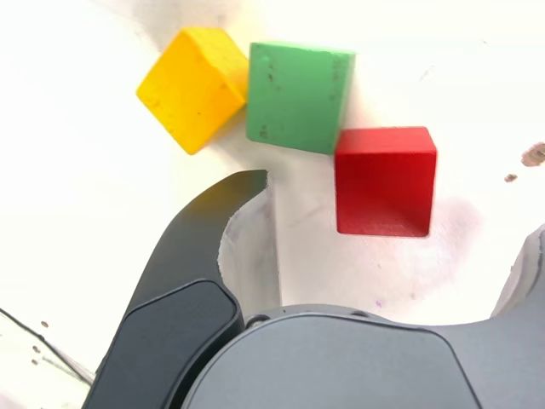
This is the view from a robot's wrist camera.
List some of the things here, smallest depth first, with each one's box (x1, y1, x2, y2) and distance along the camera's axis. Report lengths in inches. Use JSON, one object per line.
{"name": "green cube", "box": [247, 42, 355, 154], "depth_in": 5.3}
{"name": "red cube", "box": [335, 127, 437, 237], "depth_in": 5.4}
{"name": "yellow cube", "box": [137, 27, 249, 154], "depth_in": 5.6}

